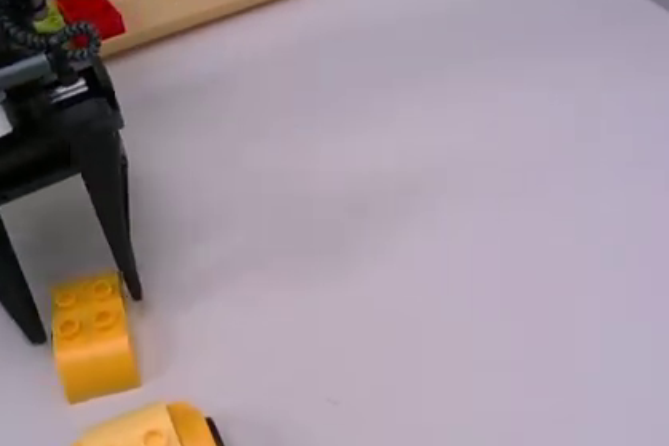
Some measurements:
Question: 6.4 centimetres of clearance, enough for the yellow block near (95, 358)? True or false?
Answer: true

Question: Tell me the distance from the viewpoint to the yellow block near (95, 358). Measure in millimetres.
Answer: It's roughly 263 millimetres from the lens.

